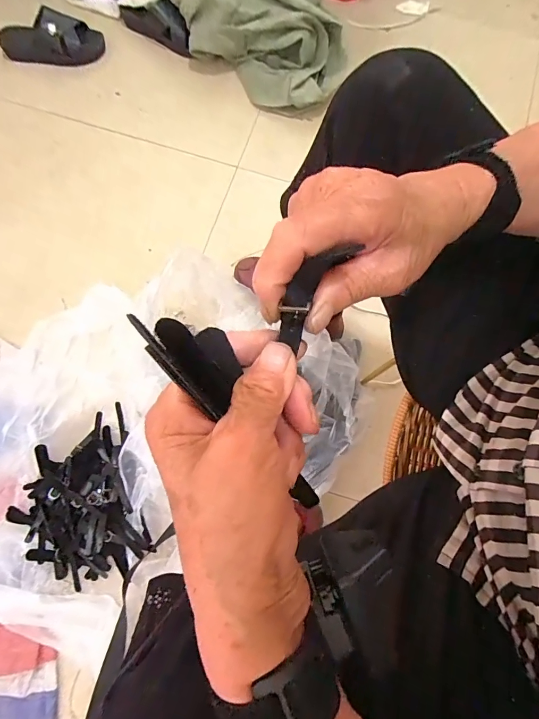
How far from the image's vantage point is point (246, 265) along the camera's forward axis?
75.7 cm

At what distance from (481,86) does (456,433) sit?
3.925ft

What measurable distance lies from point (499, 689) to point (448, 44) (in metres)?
1.364

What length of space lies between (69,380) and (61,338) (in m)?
0.093

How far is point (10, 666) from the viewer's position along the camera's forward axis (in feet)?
1.944

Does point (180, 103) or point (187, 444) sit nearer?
point (187, 444)

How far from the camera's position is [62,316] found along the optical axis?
2.449ft

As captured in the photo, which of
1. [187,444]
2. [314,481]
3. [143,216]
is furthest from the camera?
[143,216]

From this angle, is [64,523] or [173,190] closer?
[64,523]

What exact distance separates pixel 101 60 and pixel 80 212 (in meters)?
0.441

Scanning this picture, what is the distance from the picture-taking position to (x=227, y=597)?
131 millimetres

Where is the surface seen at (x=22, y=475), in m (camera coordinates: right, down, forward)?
(-0.422, 0.200, 0.643)

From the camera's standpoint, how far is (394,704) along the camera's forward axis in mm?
219

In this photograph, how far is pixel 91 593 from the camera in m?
0.608

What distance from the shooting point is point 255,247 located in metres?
0.870

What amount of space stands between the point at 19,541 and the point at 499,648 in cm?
70.2

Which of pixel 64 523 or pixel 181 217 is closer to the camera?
pixel 64 523

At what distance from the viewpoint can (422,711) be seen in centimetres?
21.7

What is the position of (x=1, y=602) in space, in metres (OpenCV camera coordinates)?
(-0.412, 0.375, 0.573)

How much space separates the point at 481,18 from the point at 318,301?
1304 millimetres

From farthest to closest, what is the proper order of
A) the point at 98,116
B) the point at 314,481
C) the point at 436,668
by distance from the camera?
1. the point at 98,116
2. the point at 314,481
3. the point at 436,668

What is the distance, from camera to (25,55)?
36.98 inches

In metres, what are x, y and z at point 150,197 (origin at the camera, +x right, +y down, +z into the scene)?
(-0.255, -0.347, 0.822)
